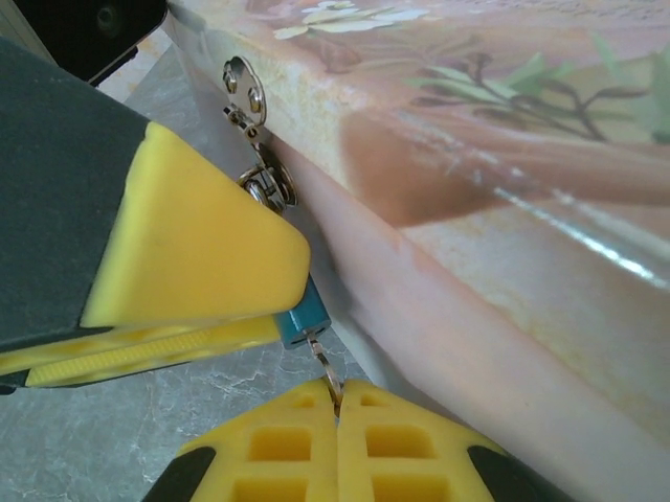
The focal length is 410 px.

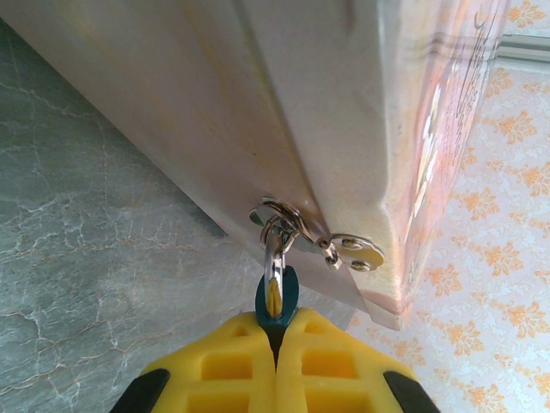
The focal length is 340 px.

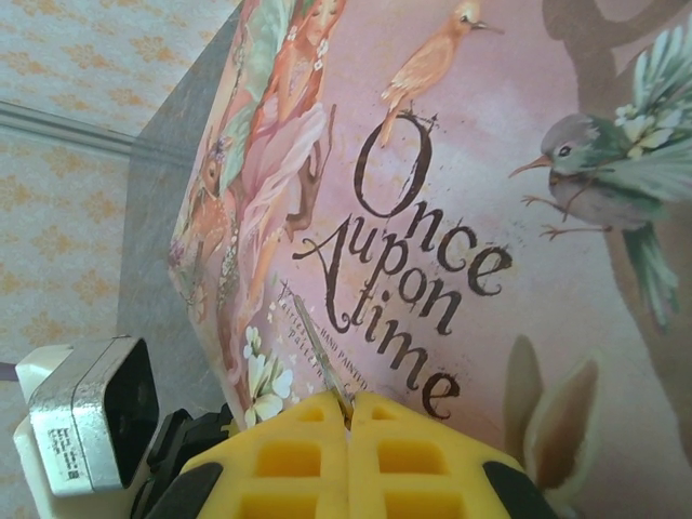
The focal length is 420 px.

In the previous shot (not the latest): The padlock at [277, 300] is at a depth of 3.2 inches.
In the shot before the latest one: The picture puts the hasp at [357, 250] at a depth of 3.6 inches.
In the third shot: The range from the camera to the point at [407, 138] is 4.1 inches.
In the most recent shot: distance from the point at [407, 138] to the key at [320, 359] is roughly 2.6 inches
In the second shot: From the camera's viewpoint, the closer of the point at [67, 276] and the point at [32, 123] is the point at [32, 123].
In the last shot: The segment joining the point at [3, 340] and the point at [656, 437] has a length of 31.8 inches.
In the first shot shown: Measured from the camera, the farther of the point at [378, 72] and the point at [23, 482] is the point at [23, 482].
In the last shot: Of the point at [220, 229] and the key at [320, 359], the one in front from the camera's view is the key at [320, 359].
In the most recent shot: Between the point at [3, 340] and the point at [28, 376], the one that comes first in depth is the point at [28, 376].
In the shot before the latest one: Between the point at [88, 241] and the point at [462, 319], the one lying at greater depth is the point at [462, 319].
